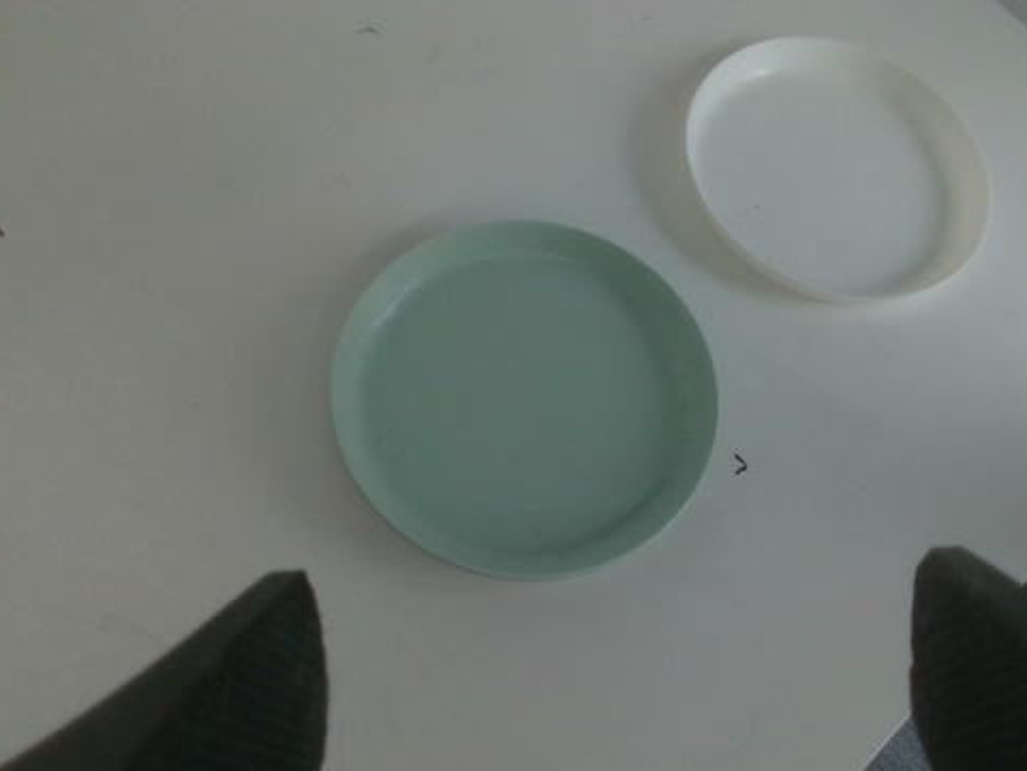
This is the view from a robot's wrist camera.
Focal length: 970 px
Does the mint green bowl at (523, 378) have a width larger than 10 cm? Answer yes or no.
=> Yes.
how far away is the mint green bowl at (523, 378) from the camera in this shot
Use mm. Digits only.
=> 499
